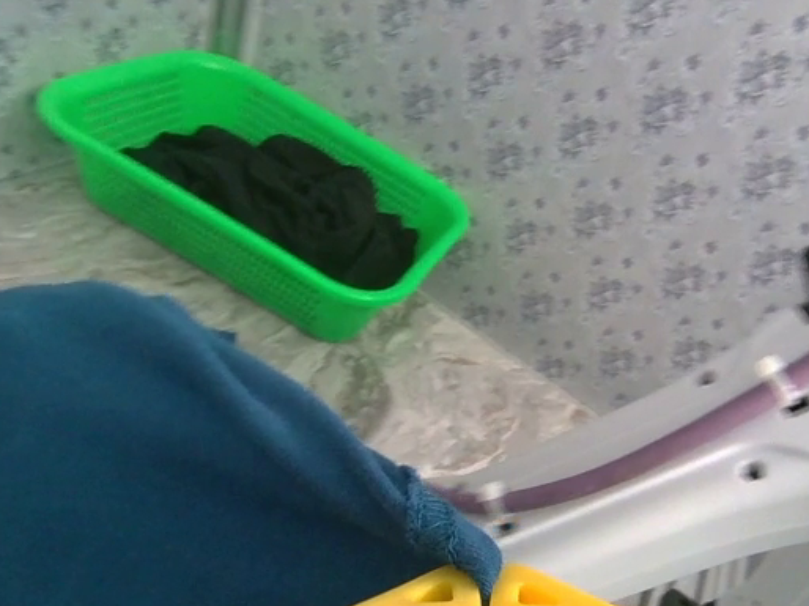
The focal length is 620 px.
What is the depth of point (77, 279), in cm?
54.0
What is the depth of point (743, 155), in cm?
56.7
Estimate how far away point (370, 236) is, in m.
0.608
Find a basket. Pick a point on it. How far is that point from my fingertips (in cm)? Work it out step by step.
Where the fingertips would meet: pixel (483, 601), depth ≈ 9.3 cm
Basket: pixel (106, 109), depth ≈ 59.7 cm
Ahead = object depth - fingertip depth = 59.7 - 9.3 = 50.4 cm
Right of the fingertips ≈ -36.2 cm
Down from the fingertips ≈ -28.9 cm
Total distance = √(ahead² + right² + down²) = √(50.4² + (-36.2)² + (-28.9)²) = 68.5 cm
